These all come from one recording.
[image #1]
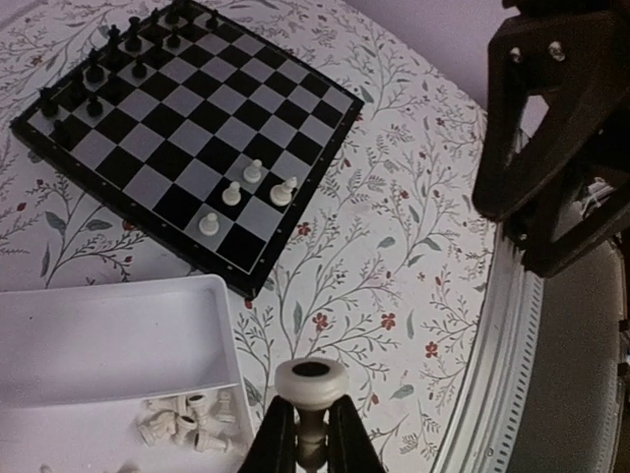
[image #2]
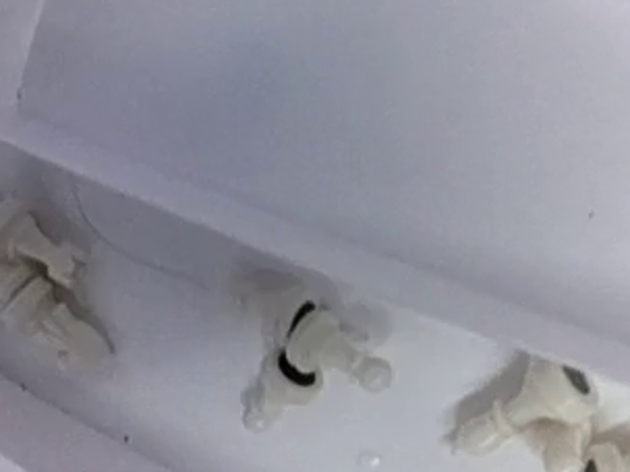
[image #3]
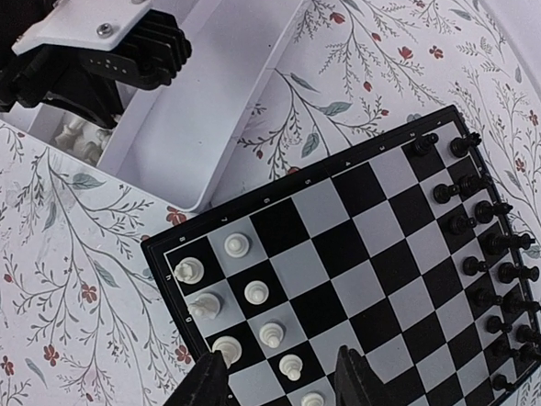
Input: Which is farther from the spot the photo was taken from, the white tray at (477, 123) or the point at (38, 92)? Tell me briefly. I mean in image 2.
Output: The point at (38, 92) is the farther one.
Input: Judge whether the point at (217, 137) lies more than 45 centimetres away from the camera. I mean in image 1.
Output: no
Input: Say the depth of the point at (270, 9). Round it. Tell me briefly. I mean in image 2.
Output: The point at (270, 9) sits about 17 centimetres away.
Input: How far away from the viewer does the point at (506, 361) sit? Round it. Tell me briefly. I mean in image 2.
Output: Approximately 16 centimetres.
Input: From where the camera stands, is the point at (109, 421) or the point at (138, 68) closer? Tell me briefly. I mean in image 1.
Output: The point at (109, 421), it seems.
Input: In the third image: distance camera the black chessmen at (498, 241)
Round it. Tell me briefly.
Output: Estimated at 21 centimetres.
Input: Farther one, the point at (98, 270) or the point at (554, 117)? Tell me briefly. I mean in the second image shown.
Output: The point at (98, 270), it's more distant.
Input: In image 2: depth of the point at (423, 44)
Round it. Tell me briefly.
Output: I'd say 16 centimetres.
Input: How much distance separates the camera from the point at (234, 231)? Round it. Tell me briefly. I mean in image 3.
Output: The camera is 21 centimetres from the point at (234, 231).
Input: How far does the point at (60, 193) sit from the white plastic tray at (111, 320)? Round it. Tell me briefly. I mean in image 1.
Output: My estimate is 12 centimetres.
